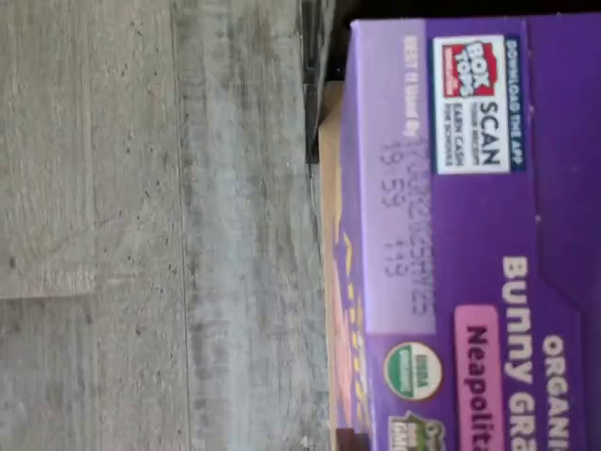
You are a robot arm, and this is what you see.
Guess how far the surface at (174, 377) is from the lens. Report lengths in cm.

37.0cm.

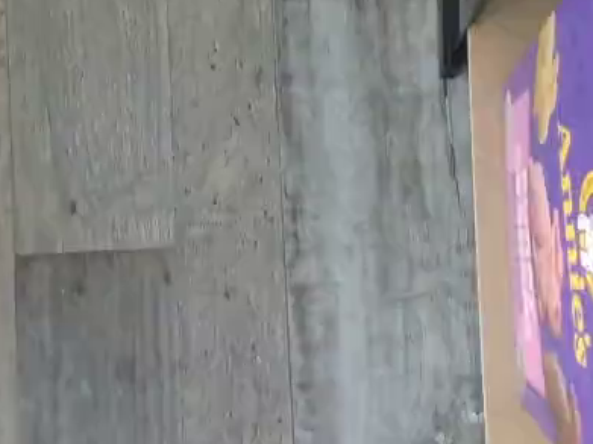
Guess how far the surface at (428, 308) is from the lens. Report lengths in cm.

46.4cm.

